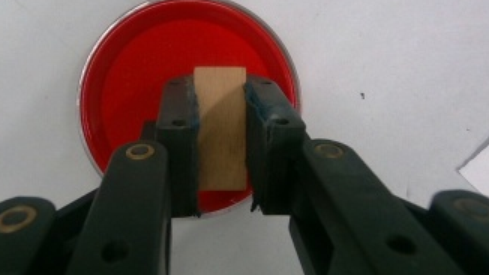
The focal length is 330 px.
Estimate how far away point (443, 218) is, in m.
0.062
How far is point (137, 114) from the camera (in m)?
0.117
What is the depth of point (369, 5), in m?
0.126
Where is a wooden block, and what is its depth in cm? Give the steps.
Pixel: (219, 81)
Endpoints: (219, 68), (219, 190)
Apparent size = 190 - 68 = 122 px
Physical size ≈ 3.8 cm
Distance from the camera = focal length × physical size / apparent size = 330 × 3.8 / 122 = 10.3 cm
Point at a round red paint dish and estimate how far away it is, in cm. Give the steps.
Pixel: (182, 32)
Endpoints: (78, 102), (276, 36)
Apparent size = √((276 - 78)² + (102 - 36)²) = 209 px
Physical size ≈ 7.3 cm
Distance from the camera = focal length × physical size / apparent size = 330 × 7.3 / 209 = 11.5 cm
